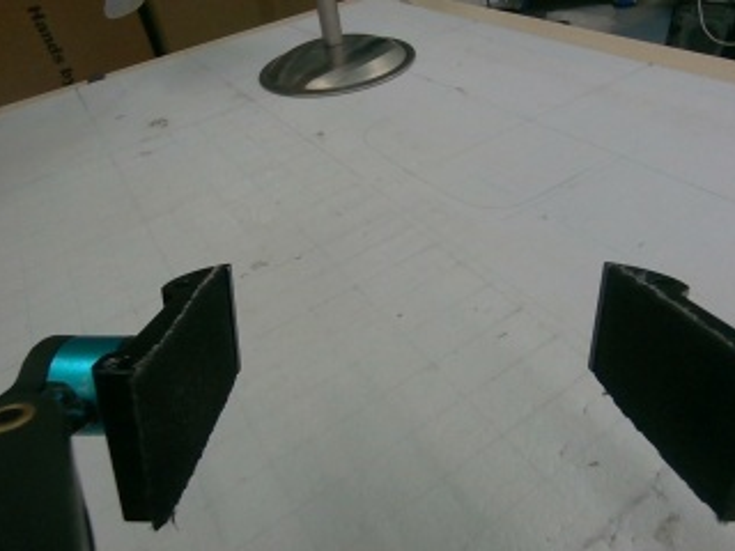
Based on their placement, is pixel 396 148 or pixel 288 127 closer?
pixel 396 148

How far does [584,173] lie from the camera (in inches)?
11.07

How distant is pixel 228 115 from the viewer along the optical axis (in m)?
0.414

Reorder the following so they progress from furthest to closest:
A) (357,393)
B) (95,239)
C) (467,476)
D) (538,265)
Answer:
(95,239), (538,265), (357,393), (467,476)

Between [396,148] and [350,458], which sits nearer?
[350,458]

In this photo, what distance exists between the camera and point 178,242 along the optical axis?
28.4 cm

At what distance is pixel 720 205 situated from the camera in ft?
0.799

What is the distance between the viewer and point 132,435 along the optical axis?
66mm

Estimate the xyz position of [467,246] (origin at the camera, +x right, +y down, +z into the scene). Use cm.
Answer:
(4.9, -1.4, 24.6)

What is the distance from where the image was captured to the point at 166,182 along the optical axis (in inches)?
13.42

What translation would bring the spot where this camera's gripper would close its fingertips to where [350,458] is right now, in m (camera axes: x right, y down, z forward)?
(-0.013, 0.055, 0.059)

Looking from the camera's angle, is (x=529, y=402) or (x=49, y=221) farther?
(x=49, y=221)

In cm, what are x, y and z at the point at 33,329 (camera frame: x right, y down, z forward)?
(-16.7, 2.7, 24.5)

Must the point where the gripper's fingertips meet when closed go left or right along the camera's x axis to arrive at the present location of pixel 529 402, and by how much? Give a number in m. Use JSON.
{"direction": "right", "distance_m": 0.050}

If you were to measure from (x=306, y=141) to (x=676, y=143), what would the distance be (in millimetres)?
235

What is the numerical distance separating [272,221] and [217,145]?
0.124 meters

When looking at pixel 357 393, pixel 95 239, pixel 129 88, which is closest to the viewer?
pixel 357 393

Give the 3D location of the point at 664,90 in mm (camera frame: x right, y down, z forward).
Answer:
(204, -127, 342)

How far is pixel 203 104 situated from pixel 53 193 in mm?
153

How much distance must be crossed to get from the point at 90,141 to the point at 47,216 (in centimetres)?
11.5

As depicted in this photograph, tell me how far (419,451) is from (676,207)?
18.2cm

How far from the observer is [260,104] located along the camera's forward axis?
42.4cm

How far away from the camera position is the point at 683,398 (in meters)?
0.078

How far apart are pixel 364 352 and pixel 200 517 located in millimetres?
84

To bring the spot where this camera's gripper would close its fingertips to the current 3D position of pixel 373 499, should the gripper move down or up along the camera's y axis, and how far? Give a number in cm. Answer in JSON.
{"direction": "down", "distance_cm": 6.3}

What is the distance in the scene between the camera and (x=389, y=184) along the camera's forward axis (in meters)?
0.300

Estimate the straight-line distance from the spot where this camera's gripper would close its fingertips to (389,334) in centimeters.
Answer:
10.0
